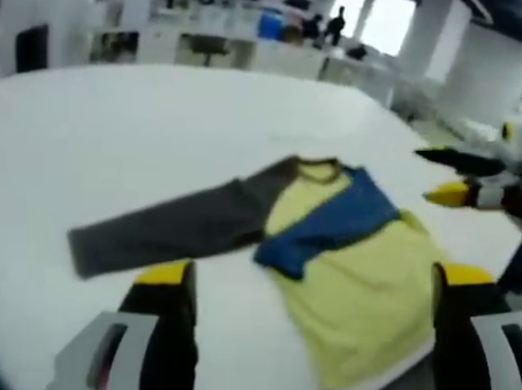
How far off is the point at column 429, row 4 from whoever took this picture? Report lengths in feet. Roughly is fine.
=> Roughly 9 feet
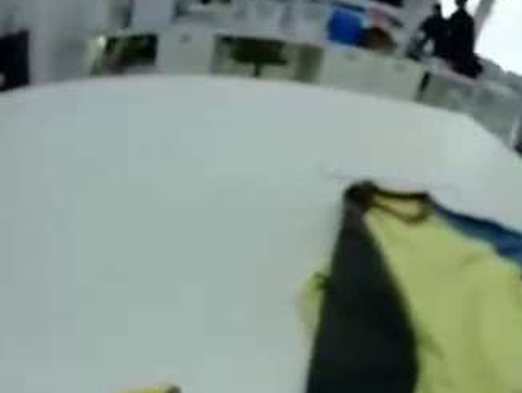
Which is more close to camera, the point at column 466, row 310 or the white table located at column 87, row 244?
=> The point at column 466, row 310
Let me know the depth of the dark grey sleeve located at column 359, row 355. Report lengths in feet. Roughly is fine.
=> Roughly 1 foot
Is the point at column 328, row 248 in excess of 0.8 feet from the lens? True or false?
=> True
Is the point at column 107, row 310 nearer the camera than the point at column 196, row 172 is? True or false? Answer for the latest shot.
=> True
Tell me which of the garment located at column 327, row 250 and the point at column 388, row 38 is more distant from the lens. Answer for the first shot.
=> The point at column 388, row 38
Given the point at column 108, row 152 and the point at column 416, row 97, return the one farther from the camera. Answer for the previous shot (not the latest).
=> The point at column 416, row 97
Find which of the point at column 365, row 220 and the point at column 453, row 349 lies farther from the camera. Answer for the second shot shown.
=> The point at column 365, row 220
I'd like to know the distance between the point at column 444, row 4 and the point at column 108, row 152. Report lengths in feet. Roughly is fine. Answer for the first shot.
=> Roughly 16 feet
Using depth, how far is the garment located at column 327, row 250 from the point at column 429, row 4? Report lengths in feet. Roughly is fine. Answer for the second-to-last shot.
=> Roughly 16 feet
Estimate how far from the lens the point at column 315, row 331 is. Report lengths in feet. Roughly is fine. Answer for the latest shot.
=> Roughly 1 foot
